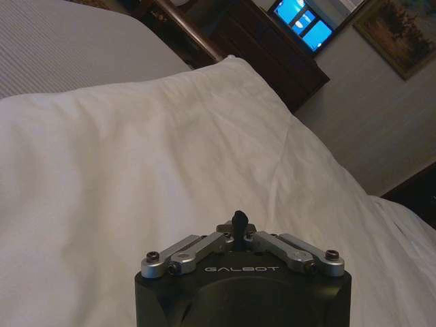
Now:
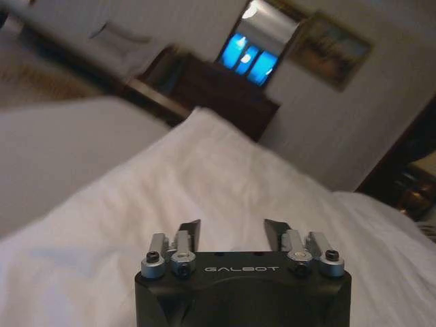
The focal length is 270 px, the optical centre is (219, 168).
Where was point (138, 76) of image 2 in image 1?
[177, 7]
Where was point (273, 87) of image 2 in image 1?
[326, 58]
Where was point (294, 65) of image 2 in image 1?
[359, 35]
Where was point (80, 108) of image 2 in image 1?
[82, 11]
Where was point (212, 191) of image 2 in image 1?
[222, 165]
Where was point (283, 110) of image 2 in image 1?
[330, 87]
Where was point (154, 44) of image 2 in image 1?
out of view
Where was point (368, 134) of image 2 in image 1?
[420, 137]
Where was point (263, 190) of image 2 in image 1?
[297, 178]
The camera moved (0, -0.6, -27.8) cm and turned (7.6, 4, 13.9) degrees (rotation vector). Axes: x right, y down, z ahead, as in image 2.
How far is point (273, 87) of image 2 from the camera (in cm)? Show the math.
Match in image 1: (326, 58)
Lens distortion: small
Without the rotation = (326, 58) rotated by (-7.6, -4, -13.9) degrees = (277, 81)
Disparity in y = 81 - 87 = -6 px, too small to triangulate
Depth by eye: about 337.5 cm
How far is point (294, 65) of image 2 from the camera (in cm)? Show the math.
Match in image 1: (359, 35)
Lens distortion: small
Without the rotation = (359, 35) rotated by (-7.6, -4, -13.9) degrees = (300, 55)
Disparity in y = 55 - 65 = -10 px
Pixels from centre = 55 - 168 = -113 px
Depth = (focal length * move down - pixels from centre * move ahead) / disparity = (270 * (-0.6) - (-113) * (-27.8)) / (-10) = (-162 - 3141.4) / (-10) = -3303.4 / (-10) = 330.3 cm
